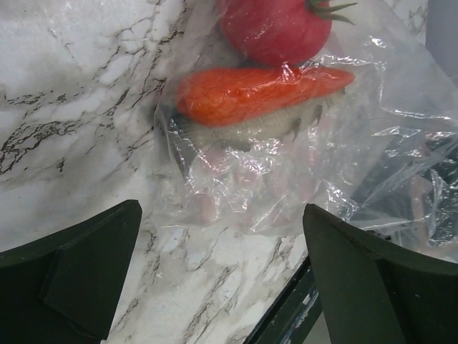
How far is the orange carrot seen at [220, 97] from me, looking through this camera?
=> ~17.3 cm
